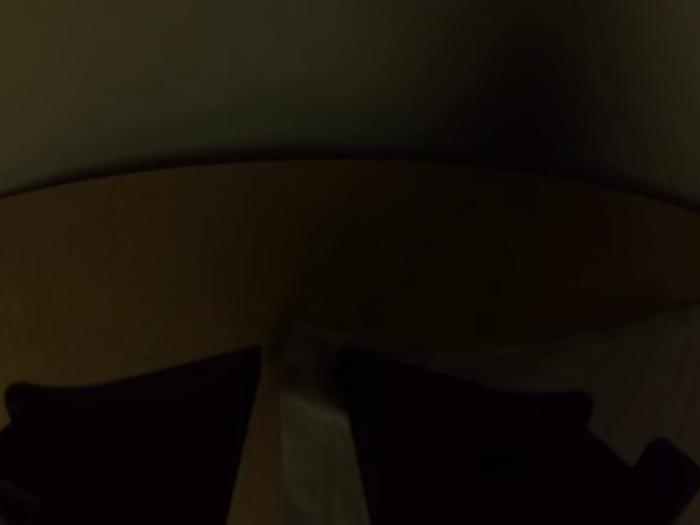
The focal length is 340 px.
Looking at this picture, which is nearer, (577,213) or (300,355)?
(300,355)

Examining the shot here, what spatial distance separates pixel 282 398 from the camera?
0.11m

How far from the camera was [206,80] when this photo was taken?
0.434 ft

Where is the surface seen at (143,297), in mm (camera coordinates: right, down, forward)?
(-90, 15, 127)

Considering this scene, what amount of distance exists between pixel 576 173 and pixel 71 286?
31.2 cm

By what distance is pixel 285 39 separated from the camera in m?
0.12

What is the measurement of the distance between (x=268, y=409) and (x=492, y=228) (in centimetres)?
11.2

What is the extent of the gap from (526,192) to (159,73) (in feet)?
0.59

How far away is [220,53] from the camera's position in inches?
4.72

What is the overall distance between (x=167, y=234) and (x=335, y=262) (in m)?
0.07

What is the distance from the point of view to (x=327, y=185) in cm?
13.6

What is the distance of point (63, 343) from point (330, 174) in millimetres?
155

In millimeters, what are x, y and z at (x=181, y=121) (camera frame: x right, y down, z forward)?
(-87, -77, 152)

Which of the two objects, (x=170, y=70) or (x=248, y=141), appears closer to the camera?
(x=170, y=70)

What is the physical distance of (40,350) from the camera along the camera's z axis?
0.378 ft

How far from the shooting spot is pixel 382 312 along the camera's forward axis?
0.12 meters

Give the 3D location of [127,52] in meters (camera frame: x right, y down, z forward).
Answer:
(-0.097, -0.098, 0.106)

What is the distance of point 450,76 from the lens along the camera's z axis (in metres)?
0.14

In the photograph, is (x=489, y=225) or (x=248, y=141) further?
(x=248, y=141)

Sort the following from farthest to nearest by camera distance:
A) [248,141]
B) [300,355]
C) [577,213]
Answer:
[248,141] → [577,213] → [300,355]

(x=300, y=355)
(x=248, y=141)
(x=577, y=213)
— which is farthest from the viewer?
(x=248, y=141)

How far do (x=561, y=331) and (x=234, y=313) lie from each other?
0.13m

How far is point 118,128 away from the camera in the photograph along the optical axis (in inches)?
5.82
